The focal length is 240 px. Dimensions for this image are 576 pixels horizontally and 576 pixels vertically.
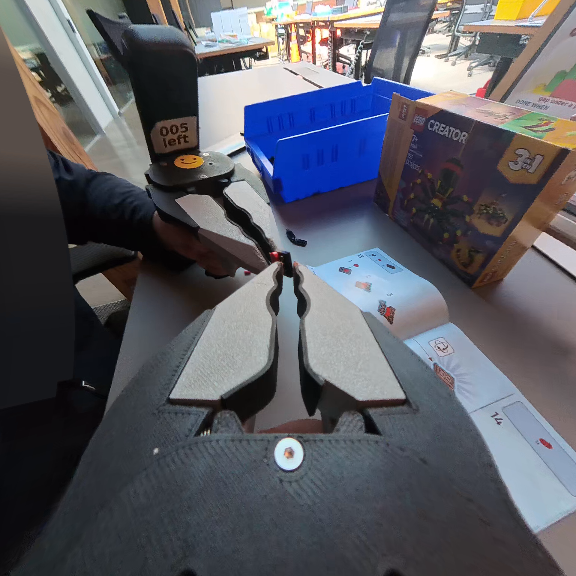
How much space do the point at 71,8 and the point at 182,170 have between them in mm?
6201

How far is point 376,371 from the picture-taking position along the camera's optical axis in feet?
0.237

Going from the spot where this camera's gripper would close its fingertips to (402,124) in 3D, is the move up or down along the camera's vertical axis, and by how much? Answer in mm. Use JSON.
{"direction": "up", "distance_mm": 177}

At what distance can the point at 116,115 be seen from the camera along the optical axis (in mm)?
4202

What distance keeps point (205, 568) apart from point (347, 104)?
2.140ft

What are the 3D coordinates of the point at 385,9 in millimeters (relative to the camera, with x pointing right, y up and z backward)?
(512, 1457, -1263)

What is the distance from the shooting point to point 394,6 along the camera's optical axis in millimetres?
1204

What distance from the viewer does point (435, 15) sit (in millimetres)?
3220

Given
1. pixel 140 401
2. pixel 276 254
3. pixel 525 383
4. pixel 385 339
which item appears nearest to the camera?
pixel 140 401

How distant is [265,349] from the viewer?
7.9cm

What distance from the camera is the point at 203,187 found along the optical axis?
20.9 centimetres

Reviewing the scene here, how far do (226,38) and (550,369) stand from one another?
3.234 metres

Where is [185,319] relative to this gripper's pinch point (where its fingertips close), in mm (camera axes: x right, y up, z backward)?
(-116, -50, -123)

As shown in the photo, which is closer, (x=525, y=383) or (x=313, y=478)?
(x=313, y=478)

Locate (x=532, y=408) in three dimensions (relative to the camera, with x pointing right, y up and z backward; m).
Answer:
(0.185, -0.091, -0.183)

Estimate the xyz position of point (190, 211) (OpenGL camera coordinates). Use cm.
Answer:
(-7.3, 5.7, -18.2)

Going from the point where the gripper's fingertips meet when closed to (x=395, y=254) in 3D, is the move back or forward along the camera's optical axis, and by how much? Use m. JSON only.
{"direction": "forward", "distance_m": 0.156}

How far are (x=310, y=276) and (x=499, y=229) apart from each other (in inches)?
8.12

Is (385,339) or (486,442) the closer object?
(385,339)

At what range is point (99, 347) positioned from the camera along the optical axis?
1.015 ft

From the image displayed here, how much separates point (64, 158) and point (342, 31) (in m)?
4.761

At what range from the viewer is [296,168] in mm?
368

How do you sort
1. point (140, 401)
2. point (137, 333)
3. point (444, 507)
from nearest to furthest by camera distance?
point (444, 507)
point (140, 401)
point (137, 333)

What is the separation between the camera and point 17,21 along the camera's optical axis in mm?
2858

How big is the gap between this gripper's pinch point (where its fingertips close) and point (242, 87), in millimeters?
1386

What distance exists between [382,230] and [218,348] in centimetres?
32.2
